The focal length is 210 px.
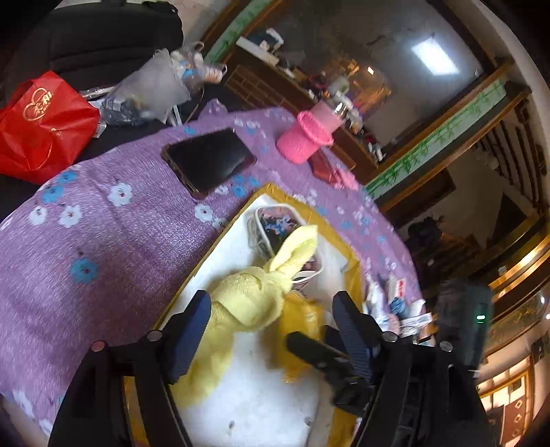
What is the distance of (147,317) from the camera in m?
0.128

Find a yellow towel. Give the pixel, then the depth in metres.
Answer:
(248, 299), 0.140 metres

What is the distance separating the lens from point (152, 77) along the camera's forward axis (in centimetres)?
48.7

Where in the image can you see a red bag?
(41, 127)

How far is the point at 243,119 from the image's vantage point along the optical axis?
0.378 metres

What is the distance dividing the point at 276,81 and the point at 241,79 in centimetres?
22.5

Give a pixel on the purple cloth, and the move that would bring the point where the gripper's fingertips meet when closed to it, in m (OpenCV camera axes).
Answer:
(103,248), offset (-0.130, -0.026, -0.006)

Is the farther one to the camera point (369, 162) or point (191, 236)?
point (369, 162)

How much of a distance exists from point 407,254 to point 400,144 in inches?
29.84

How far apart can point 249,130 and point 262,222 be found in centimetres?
24.1

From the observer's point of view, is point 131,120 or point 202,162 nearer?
point 202,162

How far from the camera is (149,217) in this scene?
0.164m

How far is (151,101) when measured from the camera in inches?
22.86

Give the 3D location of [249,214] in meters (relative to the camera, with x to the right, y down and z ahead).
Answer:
(-0.025, -0.026, 0.237)

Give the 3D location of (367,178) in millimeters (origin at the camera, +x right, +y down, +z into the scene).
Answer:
(613, -379, 1224)

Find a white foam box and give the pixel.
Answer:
(261, 395)

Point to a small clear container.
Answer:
(275, 224)

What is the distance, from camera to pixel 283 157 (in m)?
0.422

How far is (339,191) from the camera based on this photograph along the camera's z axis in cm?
55.4

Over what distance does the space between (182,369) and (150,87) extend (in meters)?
0.843

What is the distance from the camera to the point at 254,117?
426mm

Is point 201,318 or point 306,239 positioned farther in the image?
point 306,239

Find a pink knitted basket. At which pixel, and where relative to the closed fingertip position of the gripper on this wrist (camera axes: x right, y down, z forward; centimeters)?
(306, 138), offset (7.0, -23.5, 25.9)
